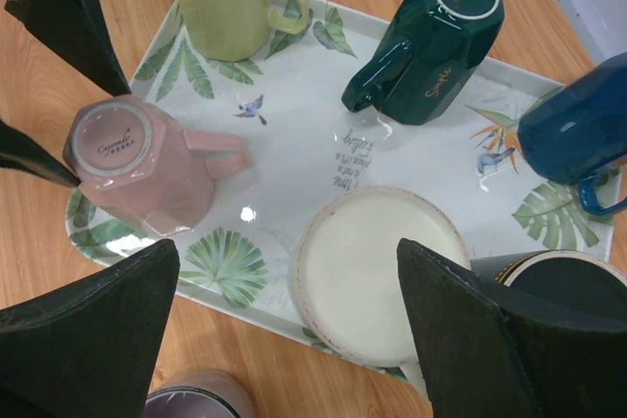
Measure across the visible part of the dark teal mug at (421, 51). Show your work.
Actual size ≈ 7.4 cm
Opposite edges: (387, 29), (466, 81)
Size in the image = √((466 - 387)² + (81 - 29)²) = 95 px
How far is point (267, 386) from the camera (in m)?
0.300
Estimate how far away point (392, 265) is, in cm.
21.1
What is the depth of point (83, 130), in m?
0.219
